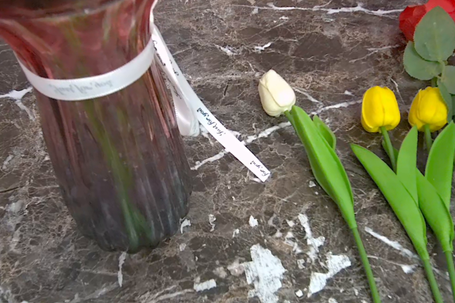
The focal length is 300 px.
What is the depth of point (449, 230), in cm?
26.2
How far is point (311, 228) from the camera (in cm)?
27.3
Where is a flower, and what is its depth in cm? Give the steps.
Location: (379, 114)
Edges: (375, 86), (382, 126)
Size in the image = sqrt((382 - 375)^2 + (126 - 86)^2) = 41 px
Real size: about 4.1 cm
Depth = focal length * real size / size in the image = 300 * 4.1 / 41 = 30.0 cm
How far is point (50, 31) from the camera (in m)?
0.094
